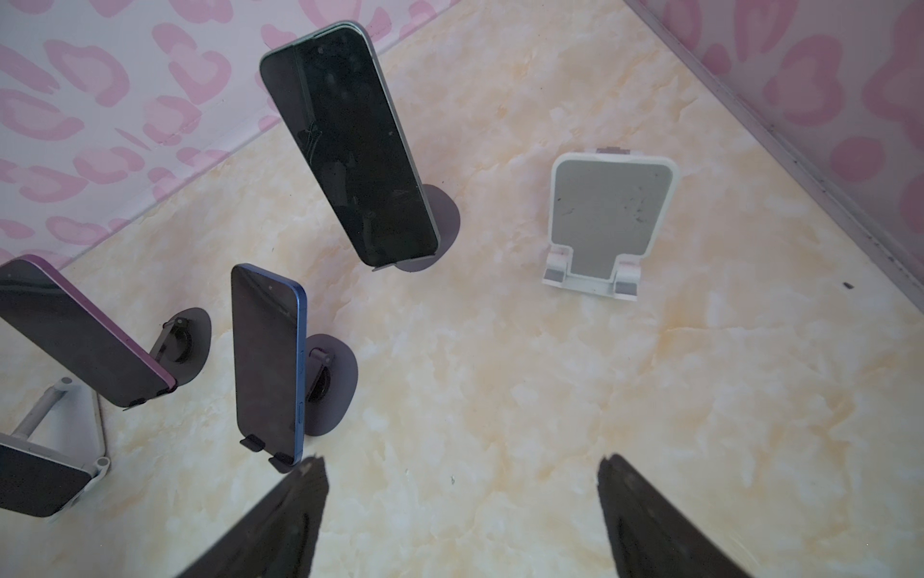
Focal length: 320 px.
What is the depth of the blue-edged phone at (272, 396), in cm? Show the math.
Physical size ≈ 15.1 cm
Endpoints: (267, 271), (275, 465)
Apparent size = √((275 − 267)² + (465 − 271)²) = 194 px
Depth = focal length × physical size ÷ apparent size = 320 × 15.1 ÷ 194 = 24.9 cm
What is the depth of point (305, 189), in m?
0.379
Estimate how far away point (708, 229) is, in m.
0.243
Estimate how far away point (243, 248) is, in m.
0.382
